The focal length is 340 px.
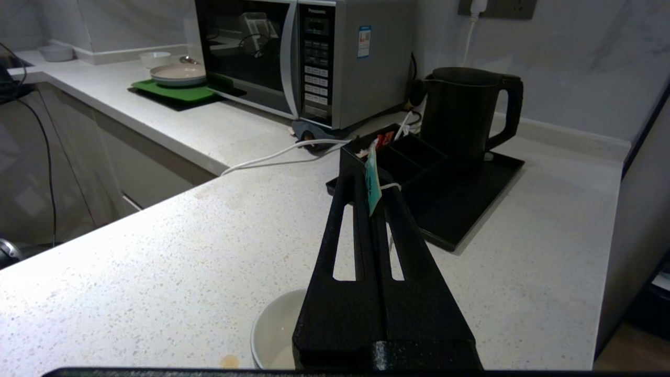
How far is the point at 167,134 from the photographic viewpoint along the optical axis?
78.8 centimetres

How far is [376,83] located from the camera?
816mm

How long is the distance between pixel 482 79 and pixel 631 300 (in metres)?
0.757

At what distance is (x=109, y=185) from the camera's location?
1369mm

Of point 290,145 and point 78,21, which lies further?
point 78,21

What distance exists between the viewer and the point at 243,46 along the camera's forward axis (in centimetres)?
81.9

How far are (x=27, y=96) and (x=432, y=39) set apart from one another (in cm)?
142.3

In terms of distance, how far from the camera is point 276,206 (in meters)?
0.554

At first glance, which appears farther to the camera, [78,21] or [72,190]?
[72,190]

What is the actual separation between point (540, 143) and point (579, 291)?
1.616 feet

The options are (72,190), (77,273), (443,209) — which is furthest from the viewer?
(72,190)

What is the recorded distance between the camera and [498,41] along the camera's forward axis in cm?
79.5

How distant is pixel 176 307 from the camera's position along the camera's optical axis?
38.3cm

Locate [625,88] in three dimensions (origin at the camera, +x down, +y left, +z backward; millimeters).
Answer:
(-219, -593, -698)

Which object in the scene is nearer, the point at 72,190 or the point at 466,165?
the point at 466,165

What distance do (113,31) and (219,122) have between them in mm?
897

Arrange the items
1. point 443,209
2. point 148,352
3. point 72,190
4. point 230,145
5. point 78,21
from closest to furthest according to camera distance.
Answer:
point 148,352 → point 443,209 → point 230,145 → point 78,21 → point 72,190

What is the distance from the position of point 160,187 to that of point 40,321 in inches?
27.53

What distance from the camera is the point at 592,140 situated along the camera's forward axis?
759 millimetres

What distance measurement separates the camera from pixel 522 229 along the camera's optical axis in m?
0.527

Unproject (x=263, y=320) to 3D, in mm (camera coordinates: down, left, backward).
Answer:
(97, 57, -264)

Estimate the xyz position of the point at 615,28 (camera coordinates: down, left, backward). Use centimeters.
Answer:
(-32.8, -54.8, -66.8)

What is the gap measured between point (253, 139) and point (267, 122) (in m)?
0.099
